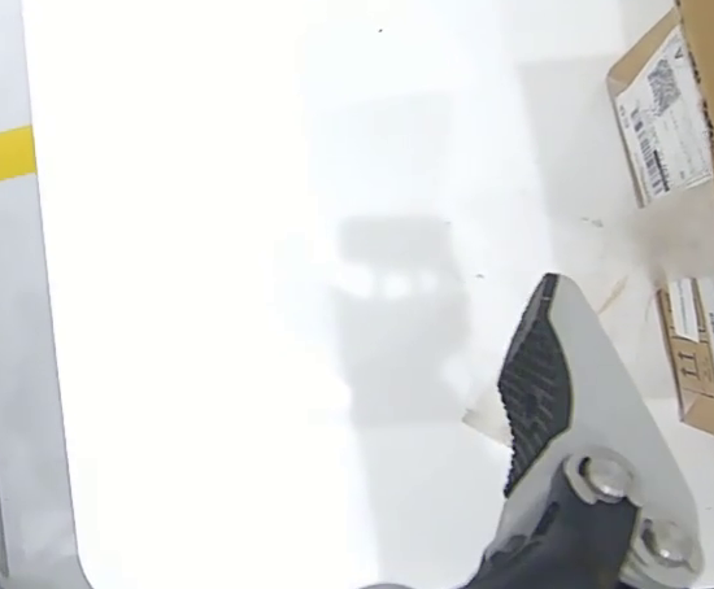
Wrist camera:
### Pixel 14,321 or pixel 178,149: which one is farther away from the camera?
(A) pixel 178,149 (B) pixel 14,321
(B) pixel 14,321

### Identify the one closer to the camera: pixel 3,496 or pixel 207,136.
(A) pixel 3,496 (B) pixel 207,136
(B) pixel 207,136

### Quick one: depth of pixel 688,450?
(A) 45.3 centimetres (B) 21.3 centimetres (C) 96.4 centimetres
(A) 45.3 centimetres

